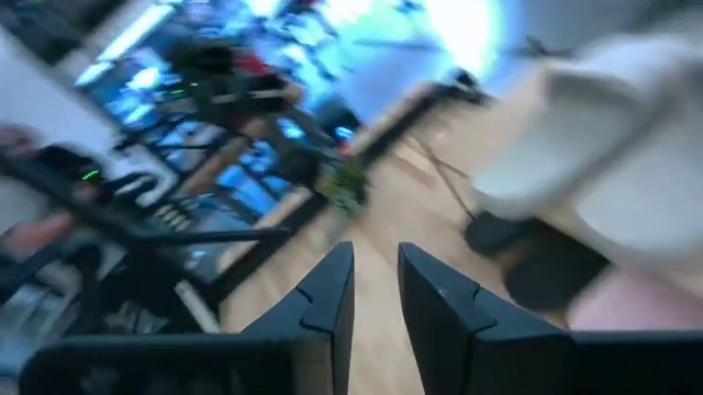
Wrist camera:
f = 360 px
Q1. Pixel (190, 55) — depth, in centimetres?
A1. 53.7 cm, roughly.

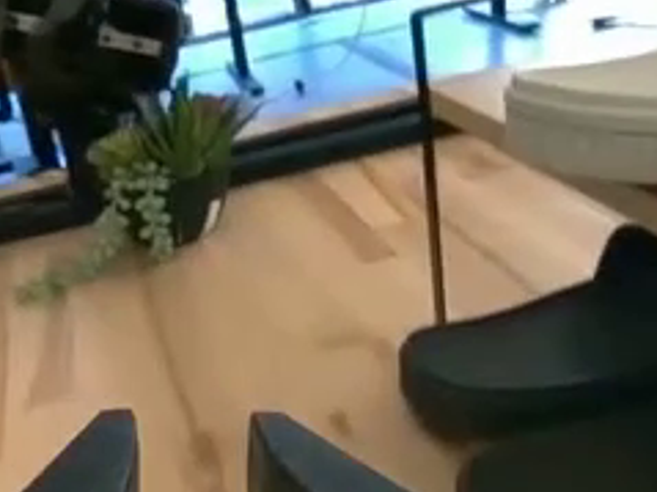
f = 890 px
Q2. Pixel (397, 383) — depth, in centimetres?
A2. 47.0 cm, roughly.

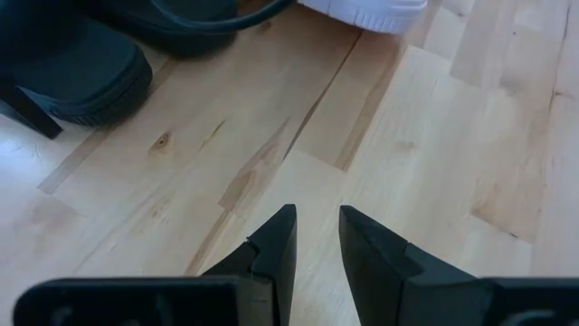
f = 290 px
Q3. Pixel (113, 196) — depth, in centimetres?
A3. 20.3 cm, roughly.

